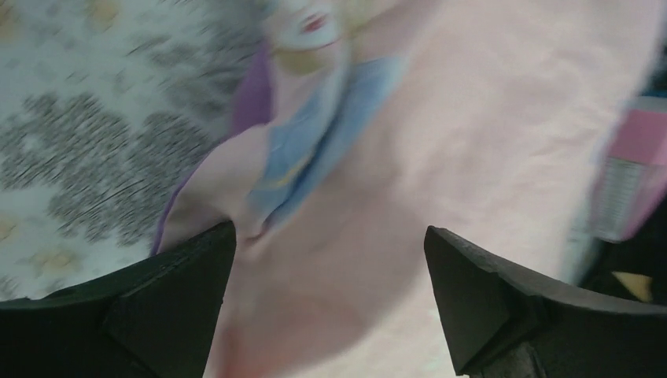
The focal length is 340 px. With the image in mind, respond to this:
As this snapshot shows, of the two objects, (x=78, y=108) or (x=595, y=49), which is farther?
(x=595, y=49)

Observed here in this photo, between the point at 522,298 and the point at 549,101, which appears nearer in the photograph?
the point at 522,298

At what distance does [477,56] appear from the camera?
193 millimetres

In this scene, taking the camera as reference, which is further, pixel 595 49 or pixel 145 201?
pixel 595 49

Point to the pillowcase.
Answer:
[440, 157]

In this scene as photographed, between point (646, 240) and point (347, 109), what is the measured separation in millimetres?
574

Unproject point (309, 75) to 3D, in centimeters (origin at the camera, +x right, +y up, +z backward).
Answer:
(-1.0, 4.6, -13.2)

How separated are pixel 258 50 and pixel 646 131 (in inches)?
17.58

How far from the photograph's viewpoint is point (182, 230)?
130 millimetres

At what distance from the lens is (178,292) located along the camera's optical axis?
9.8 cm

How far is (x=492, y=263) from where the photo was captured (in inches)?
3.89

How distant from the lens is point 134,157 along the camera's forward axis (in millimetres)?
184

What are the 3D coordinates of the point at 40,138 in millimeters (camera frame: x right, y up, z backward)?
(-143, 26, -162)

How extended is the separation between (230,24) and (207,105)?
0.050 m

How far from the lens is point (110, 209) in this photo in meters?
0.182

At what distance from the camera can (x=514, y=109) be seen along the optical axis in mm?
220

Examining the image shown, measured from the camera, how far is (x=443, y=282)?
12.8 centimetres

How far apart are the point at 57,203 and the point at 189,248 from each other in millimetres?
110
